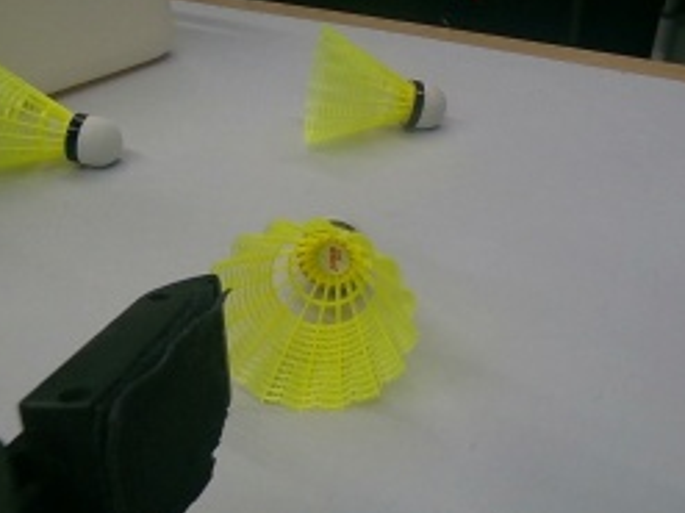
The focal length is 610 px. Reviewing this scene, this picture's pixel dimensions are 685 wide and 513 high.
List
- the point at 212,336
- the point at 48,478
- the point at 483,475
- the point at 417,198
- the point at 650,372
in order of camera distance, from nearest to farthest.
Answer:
the point at 48,478
the point at 212,336
the point at 483,475
the point at 650,372
the point at 417,198

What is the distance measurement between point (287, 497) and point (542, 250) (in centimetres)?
14.8

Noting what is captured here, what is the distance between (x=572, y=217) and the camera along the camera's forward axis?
0.27 meters

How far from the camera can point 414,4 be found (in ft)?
6.29

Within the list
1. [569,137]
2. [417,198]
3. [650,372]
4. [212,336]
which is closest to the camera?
[212,336]

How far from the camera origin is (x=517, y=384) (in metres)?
0.20

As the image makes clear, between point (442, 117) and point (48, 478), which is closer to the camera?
point (48, 478)

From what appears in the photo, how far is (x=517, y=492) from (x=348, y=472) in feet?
0.16

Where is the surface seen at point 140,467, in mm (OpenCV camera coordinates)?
(-22, 23, 68)

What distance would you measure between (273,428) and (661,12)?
1.66 metres

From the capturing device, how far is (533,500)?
0.529 ft

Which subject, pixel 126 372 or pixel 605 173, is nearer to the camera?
pixel 126 372

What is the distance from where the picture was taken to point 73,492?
6.5cm

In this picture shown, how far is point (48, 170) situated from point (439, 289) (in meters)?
0.23

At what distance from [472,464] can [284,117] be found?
0.883ft

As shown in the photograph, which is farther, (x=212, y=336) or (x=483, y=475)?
(x=483, y=475)

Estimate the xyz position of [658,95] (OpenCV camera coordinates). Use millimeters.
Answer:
(210, -107, 381)

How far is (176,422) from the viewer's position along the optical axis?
0.253ft

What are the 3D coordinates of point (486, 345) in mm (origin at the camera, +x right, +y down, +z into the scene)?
(52, 32, 211)

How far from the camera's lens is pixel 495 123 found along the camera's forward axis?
36.0cm

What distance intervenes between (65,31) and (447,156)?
27.0 cm

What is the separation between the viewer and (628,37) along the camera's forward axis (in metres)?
1.60

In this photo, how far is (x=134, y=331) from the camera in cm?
7.9
